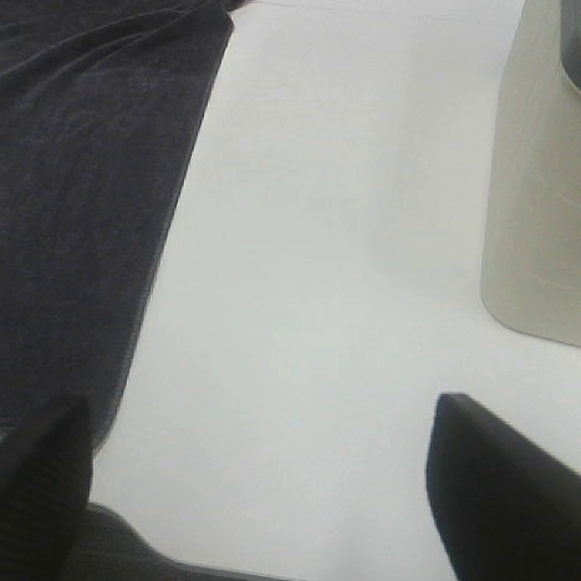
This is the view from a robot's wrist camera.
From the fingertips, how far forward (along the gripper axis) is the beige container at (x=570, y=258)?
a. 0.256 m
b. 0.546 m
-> a
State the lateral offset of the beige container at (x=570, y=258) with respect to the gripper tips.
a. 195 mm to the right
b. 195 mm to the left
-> a
